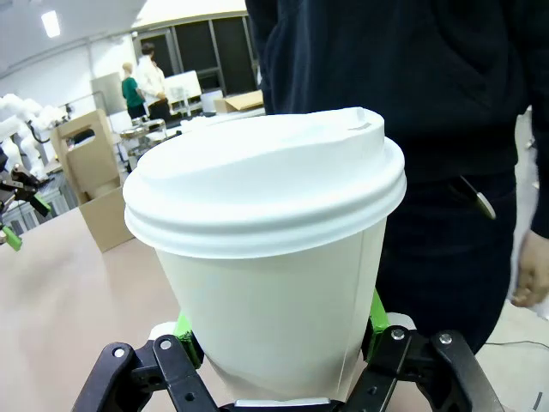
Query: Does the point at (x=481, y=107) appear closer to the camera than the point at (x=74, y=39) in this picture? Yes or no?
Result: Yes
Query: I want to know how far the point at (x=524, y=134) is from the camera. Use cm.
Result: 329.2 cm from the camera.
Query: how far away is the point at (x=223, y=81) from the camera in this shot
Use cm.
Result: Approximately 647.2 cm.
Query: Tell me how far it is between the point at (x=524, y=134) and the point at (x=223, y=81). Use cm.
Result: It's about 592.5 cm.
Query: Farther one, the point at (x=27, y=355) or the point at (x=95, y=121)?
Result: The point at (x=95, y=121) is more distant.
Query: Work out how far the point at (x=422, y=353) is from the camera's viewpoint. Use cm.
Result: Close to 9.0 cm.
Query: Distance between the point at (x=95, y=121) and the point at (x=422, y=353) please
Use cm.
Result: It's about 58.1 cm.
